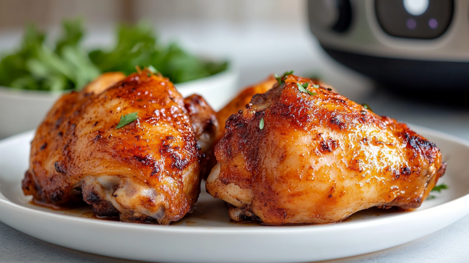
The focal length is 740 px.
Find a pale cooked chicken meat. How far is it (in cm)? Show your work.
Location: (318, 159)
Opposite edges: (215, 155), (444, 163)
Size in the image = sqrt((444 - 215)^2 + (163 - 155)^2) = 229 px
Actual size ≈ 11.5 cm
Depth = focal length * actual size / size in the image = 740 * 11.5 / 229 = 37.2 cm
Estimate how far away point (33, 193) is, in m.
0.413
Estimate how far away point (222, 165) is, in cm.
37.4
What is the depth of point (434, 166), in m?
0.386
